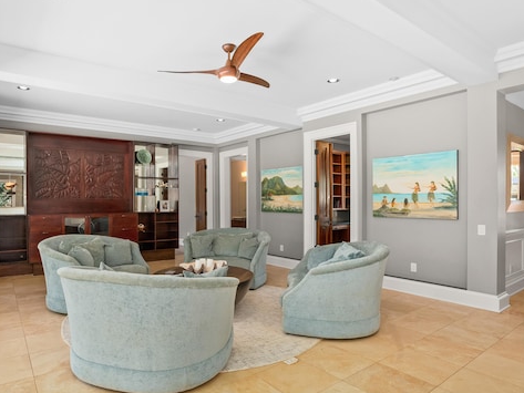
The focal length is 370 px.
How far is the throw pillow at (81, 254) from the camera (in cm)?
422.7
